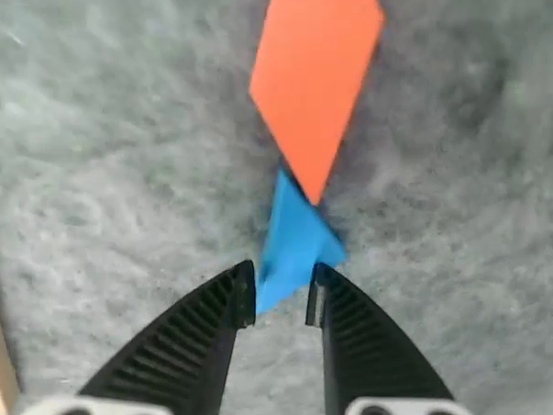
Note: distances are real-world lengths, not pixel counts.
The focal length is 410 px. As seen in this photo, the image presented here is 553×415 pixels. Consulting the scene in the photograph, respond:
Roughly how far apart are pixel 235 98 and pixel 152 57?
2.2cm

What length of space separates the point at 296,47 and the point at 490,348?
0.394 ft

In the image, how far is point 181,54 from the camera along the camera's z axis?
10.4cm

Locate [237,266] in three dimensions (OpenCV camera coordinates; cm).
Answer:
(-1.1, 1.7, 12.0)

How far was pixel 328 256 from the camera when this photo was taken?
0.122m

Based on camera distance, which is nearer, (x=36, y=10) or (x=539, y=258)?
(x=36, y=10)

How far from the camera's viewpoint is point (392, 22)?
3.89 inches

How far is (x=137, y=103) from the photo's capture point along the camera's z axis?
0.359 feet

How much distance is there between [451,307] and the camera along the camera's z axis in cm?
13.5

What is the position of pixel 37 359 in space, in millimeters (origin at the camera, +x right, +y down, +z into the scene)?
(-87, 55, 153)

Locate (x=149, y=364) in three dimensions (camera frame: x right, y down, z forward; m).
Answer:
(-0.026, 0.032, 0.086)

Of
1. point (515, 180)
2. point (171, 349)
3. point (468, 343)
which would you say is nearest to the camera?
point (171, 349)

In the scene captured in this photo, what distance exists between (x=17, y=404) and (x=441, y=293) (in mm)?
166

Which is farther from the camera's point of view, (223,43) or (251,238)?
(251,238)

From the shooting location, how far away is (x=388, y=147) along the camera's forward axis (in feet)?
0.367

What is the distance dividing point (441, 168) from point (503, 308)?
0.057m

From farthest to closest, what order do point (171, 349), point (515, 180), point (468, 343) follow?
1. point (468, 343)
2. point (515, 180)
3. point (171, 349)

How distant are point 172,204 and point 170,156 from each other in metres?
0.015

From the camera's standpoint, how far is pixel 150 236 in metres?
0.127

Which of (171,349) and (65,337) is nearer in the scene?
(171,349)

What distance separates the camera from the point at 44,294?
13.9cm

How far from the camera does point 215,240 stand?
0.416 feet

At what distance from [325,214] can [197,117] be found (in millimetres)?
45
